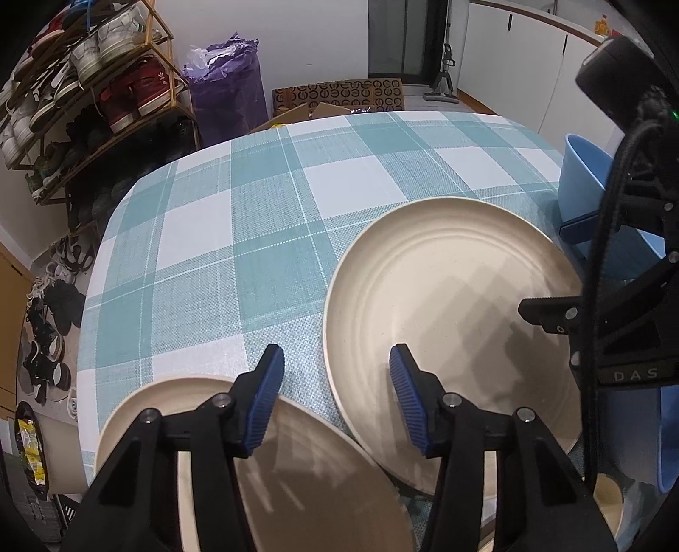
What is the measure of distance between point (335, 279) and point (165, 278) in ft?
0.472

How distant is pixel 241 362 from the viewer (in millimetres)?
146

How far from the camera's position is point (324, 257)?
18.3 cm

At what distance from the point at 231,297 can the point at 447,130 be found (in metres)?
0.325

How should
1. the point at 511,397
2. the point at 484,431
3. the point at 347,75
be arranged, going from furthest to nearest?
the point at 347,75
the point at 511,397
the point at 484,431

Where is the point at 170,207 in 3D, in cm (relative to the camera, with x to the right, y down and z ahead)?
(-17.5, -7.7, 22.3)

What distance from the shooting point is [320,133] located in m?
0.274

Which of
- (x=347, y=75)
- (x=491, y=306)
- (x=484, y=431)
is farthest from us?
(x=347, y=75)

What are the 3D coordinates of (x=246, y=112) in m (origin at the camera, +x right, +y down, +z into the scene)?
(-0.234, -0.436, 0.538)

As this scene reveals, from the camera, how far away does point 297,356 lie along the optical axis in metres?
0.148

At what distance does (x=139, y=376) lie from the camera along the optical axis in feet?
0.451

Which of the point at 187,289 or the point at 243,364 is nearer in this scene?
the point at 243,364

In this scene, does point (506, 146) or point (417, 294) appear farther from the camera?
point (506, 146)

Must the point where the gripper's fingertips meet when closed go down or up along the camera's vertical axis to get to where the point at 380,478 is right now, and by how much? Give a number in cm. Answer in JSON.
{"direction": "down", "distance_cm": 5.3}

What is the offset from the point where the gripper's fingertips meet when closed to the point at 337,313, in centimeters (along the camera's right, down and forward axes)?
(0.0, -1.7, 1.1)

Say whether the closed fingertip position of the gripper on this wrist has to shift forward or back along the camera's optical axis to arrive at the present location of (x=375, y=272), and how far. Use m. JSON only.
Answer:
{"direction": "forward", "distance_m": 0.031}

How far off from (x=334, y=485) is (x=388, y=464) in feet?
0.096

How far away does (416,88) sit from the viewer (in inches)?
53.33

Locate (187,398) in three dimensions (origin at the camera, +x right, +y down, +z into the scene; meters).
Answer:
(-0.083, 0.065, 0.117)

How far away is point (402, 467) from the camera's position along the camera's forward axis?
9.7cm

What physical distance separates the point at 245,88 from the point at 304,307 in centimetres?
62.7

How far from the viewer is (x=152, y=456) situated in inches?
1.79

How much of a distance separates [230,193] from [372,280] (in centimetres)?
16.3

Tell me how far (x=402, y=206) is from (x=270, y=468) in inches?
6.99

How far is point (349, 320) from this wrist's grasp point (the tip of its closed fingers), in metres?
0.021

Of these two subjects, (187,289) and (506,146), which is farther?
(506,146)

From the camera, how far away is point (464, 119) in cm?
30.6
